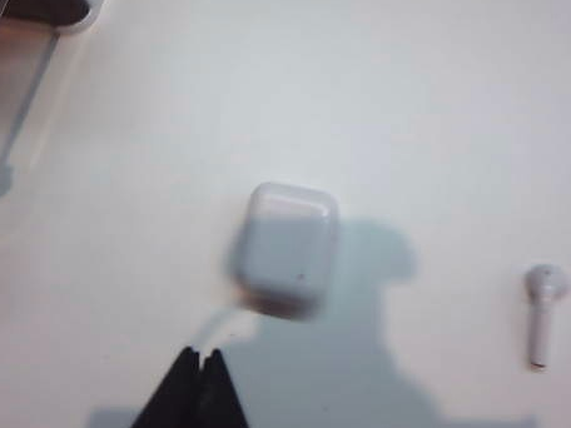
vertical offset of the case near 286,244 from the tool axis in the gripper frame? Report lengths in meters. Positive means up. -0.091
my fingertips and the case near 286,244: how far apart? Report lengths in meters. 0.167
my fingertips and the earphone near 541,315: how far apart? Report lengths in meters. 0.214
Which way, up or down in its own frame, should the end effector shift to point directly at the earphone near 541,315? down
